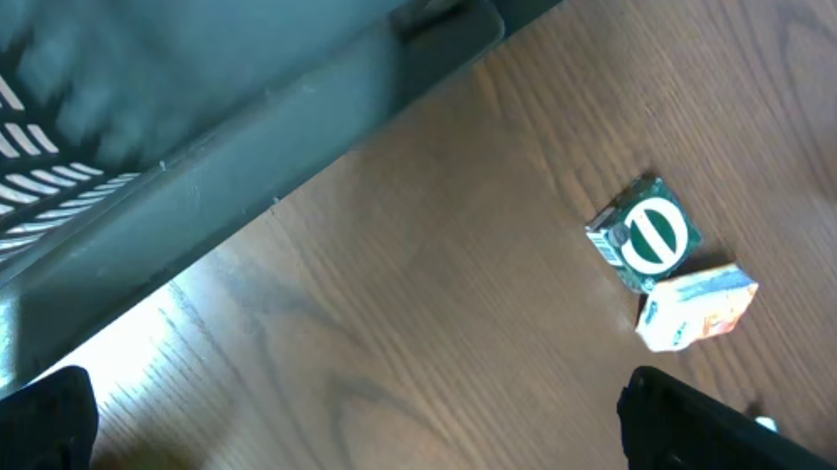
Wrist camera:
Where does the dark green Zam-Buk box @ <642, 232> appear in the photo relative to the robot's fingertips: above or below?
above
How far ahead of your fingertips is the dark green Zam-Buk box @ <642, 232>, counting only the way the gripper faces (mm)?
279
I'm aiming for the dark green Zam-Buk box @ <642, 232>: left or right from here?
right
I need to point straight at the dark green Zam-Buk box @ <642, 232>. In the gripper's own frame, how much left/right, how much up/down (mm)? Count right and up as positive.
[212, -119]
